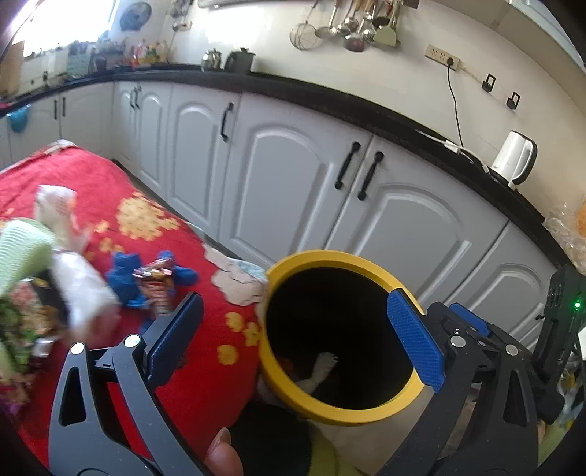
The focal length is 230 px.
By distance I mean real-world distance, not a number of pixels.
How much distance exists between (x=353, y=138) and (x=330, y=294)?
34.9 centimetres

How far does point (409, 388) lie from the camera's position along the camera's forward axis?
0.20 m

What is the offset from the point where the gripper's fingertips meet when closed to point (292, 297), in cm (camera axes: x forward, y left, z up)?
(24.0, -0.1, -7.3)

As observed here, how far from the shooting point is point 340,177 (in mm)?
516

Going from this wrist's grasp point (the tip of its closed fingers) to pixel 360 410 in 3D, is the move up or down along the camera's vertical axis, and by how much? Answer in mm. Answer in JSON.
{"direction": "down", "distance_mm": 156}

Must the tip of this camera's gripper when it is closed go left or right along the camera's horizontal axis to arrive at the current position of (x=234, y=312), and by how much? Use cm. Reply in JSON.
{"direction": "left", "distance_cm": 5.1}

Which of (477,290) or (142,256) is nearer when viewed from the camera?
(142,256)

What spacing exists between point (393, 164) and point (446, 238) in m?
0.22

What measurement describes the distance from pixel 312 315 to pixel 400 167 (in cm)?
37.2

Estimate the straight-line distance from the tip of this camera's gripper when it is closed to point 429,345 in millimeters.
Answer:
83

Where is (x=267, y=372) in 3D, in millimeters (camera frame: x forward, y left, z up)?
(194, 25, -139)

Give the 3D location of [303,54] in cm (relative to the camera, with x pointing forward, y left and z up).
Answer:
(89.2, -5.4, 92.1)

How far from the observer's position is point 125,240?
0.20 meters

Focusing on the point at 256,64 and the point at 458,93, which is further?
the point at 256,64

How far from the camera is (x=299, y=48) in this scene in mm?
880

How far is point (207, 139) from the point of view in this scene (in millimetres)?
699

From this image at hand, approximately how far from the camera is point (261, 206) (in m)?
0.70

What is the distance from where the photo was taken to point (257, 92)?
0.53 meters

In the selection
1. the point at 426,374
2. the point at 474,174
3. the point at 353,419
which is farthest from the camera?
the point at 474,174

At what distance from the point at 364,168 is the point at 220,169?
1.570 ft

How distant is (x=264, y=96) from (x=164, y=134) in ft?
1.85

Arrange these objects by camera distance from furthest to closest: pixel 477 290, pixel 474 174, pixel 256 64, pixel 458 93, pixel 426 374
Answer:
1. pixel 256 64
2. pixel 458 93
3. pixel 477 290
4. pixel 474 174
5. pixel 426 374

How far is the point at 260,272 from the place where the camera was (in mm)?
268

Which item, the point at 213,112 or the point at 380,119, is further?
the point at 213,112

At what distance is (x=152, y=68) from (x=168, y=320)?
1.31 m

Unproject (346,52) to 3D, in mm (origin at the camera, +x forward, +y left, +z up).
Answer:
(799, -256, 863)

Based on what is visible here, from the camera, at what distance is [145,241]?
7.96 inches
